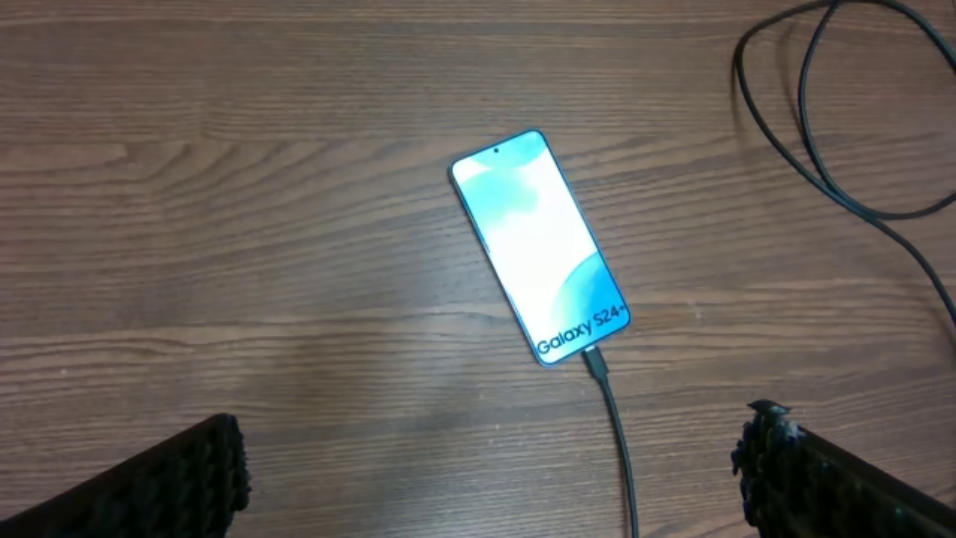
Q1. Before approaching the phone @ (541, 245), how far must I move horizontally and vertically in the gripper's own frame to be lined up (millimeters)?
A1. right 44 millimeters / down 63 millimeters

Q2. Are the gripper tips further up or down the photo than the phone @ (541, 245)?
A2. down

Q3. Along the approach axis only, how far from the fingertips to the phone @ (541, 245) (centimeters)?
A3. about 24.4 centimeters

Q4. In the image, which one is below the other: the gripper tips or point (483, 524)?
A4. point (483, 524)

